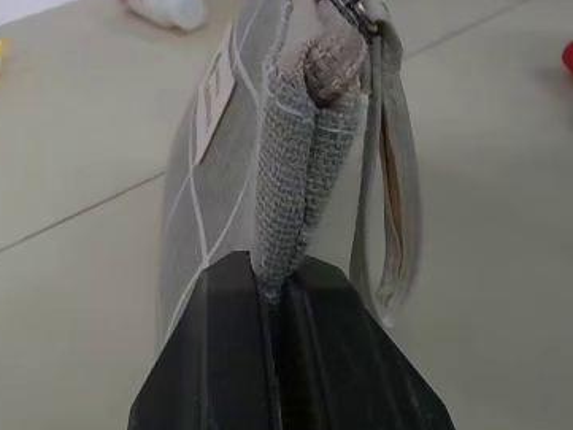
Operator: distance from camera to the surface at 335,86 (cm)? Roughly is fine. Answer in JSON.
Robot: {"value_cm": 8}
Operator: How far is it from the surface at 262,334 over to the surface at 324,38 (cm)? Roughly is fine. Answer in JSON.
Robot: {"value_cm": 4}
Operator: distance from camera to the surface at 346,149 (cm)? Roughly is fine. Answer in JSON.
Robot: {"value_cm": 8}
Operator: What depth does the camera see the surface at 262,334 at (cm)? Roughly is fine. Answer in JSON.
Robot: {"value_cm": 7}
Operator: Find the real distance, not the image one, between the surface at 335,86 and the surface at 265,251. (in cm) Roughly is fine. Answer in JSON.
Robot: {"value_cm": 2}
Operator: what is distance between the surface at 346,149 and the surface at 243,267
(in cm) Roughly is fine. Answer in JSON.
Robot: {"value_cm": 2}
